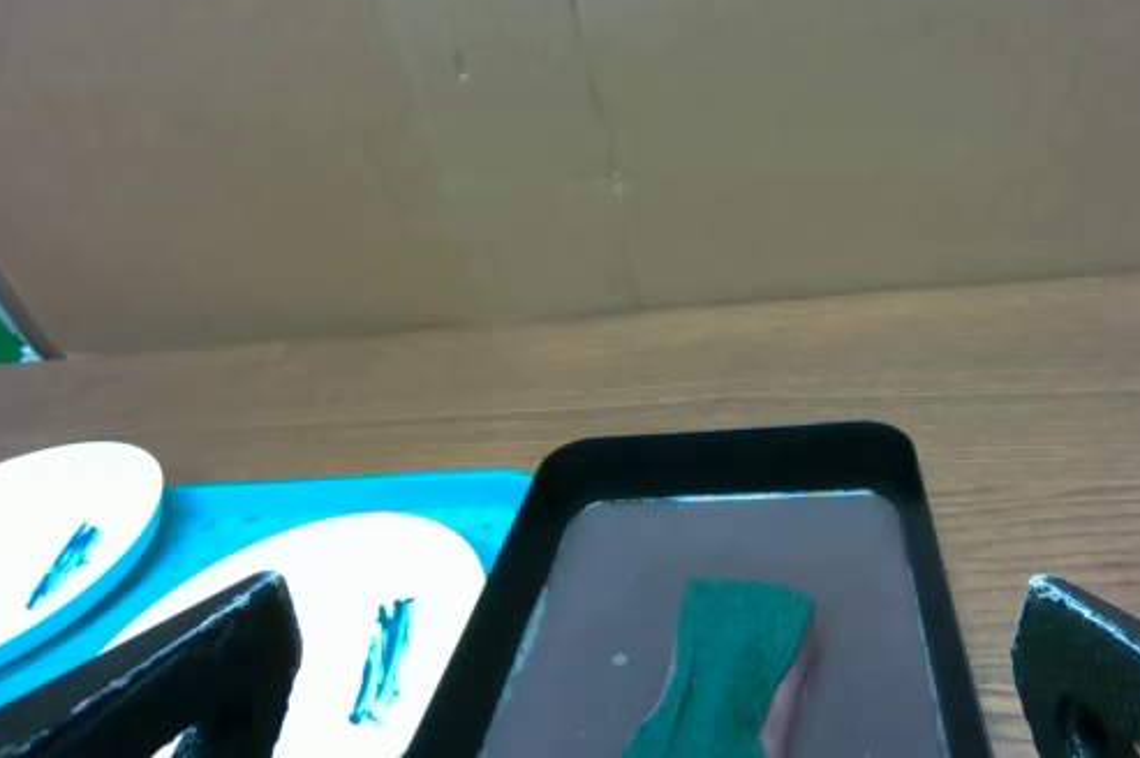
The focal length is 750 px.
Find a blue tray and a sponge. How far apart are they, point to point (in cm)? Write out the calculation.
Blue tray: at (220, 516), depth ≈ 47.1 cm
Sponge: at (748, 641), depth ≈ 28.0 cm
Offset across the image ≈ 30.8 cm
Depth offset = 47.1 - 28.0 = 19.1 cm
Distance = √(offset across the image² + depth offset²) = √(30.8² + 19.1²) = 36.2 cm
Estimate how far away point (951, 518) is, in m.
0.362
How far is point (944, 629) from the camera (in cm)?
28.8
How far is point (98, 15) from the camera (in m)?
0.628
